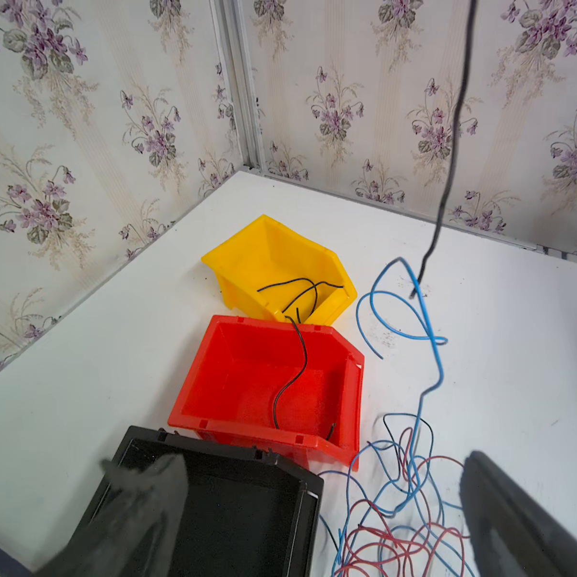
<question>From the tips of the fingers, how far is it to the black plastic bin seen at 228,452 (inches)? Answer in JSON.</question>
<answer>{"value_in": 8.7}</answer>
